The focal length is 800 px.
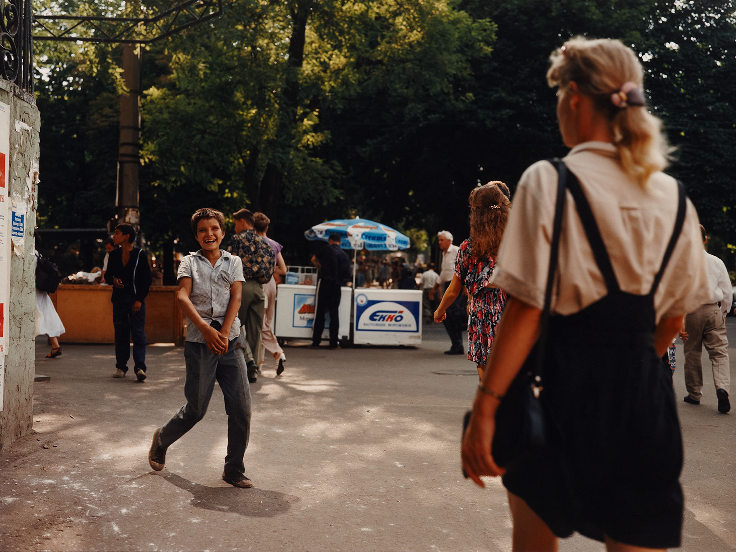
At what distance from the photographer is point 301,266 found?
25.9 metres

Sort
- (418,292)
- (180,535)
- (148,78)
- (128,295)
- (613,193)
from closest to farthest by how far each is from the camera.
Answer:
(613,193) → (180,535) → (128,295) → (418,292) → (148,78)

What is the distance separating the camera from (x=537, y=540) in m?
2.17

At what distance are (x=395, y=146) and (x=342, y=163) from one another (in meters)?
2.22

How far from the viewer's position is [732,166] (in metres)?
26.5

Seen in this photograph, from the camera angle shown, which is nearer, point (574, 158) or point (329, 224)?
point (574, 158)

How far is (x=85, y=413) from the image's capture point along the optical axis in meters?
7.00

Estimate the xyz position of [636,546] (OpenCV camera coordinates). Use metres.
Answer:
(0.65, 0.66, 1.95)

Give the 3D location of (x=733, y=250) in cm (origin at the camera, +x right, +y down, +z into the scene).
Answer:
(1614, -112, 3534)

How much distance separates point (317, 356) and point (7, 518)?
8.72 metres

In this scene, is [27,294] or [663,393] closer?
[663,393]

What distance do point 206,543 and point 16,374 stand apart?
258 cm

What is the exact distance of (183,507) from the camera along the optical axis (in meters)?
4.37

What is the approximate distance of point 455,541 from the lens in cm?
397

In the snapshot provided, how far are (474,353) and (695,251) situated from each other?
336 centimetres

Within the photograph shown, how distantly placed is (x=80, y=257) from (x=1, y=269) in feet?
62.7

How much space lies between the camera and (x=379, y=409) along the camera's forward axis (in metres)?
7.73

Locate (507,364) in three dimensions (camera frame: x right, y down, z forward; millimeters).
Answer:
(345, 218, 1972)

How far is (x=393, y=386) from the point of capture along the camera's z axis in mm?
9392

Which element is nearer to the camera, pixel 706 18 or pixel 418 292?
pixel 418 292

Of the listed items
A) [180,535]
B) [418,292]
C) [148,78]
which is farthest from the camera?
[148,78]

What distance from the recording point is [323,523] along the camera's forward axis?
418cm

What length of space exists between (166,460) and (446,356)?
8.30 meters
